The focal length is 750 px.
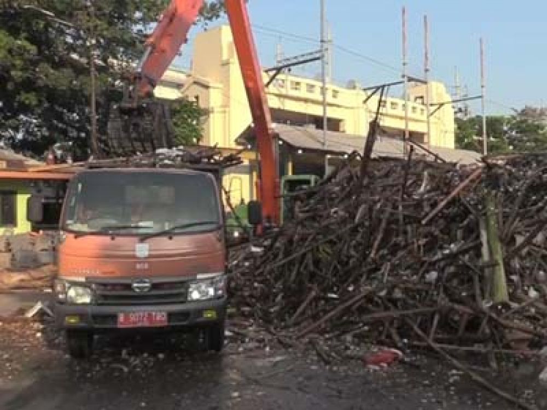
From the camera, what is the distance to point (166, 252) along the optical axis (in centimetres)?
812

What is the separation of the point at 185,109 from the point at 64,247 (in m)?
22.9

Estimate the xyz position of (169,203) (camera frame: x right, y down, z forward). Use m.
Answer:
(-1.19, -0.02, 8.61)

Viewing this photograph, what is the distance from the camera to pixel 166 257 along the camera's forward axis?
8.11m

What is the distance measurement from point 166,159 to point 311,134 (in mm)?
24338

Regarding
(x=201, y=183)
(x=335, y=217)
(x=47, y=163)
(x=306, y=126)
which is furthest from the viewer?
(x=306, y=126)

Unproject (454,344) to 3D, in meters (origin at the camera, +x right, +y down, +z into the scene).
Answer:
(2.06, 1.59, 8.60)

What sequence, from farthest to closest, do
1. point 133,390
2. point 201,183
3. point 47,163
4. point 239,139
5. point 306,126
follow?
1. point 306,126
2. point 239,139
3. point 47,163
4. point 201,183
5. point 133,390

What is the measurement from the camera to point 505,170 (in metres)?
10.2

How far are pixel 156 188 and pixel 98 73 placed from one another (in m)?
18.6

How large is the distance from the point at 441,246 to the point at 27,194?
642 inches

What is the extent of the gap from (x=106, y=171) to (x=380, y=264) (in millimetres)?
3844

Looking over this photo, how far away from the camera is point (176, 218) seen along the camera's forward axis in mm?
8516

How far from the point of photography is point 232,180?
1215 inches

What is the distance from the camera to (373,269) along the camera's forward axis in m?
10.2

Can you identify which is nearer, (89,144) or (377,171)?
(377,171)

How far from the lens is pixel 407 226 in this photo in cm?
1012

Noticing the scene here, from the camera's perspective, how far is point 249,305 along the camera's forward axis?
11.6 m

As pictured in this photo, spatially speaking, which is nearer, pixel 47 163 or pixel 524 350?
pixel 524 350

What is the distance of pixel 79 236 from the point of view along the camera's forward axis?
26.9ft

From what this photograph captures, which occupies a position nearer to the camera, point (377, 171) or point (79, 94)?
point (377, 171)

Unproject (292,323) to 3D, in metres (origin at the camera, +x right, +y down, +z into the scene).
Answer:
(0.26, 1.60, 10.19)

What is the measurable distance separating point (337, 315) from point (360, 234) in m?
1.43
